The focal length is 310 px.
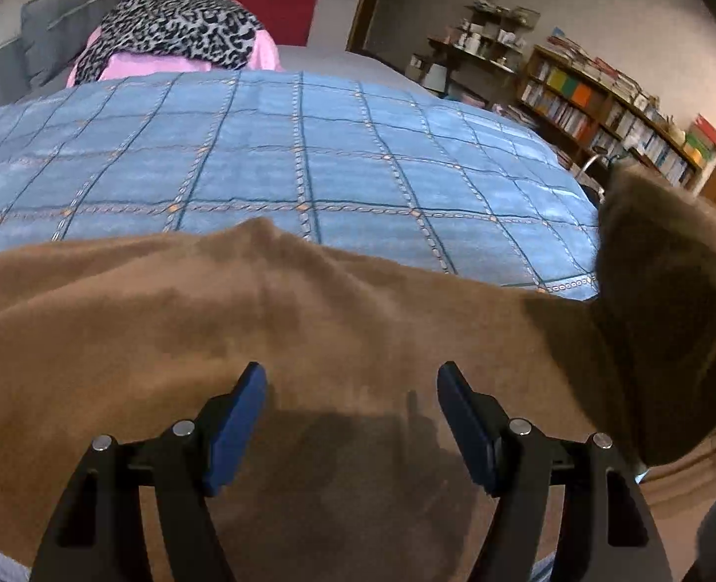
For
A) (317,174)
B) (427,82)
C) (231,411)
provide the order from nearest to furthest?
1. (231,411)
2. (317,174)
3. (427,82)

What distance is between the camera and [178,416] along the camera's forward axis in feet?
0.414

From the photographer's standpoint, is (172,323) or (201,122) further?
(201,122)

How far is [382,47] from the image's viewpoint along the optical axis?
3526mm

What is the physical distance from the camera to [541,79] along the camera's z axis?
1736 millimetres

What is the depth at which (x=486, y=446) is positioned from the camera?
0.068 m

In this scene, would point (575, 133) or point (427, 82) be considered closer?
point (575, 133)

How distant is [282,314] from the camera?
0.605 ft

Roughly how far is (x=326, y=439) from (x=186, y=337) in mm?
99

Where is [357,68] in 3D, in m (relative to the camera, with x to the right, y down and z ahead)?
(0.011, -1.494, 1.639)

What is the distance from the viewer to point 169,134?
0.326 metres

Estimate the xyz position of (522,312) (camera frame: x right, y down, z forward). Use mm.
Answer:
(134, 18, 221)

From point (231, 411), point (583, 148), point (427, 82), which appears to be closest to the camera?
point (231, 411)

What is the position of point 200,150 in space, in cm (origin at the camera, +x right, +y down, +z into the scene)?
(-19.9, -17.9, 31.8)

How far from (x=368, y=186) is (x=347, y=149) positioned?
0.317 feet

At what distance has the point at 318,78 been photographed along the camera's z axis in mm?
526

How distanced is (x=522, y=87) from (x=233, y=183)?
2799mm

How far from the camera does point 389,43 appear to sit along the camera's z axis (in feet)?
10.955

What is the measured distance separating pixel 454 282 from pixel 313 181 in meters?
0.200

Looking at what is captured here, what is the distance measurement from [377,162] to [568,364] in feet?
1.123

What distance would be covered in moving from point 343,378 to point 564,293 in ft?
1.039

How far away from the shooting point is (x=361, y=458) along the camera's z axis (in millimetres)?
144

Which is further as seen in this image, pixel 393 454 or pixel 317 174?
pixel 317 174
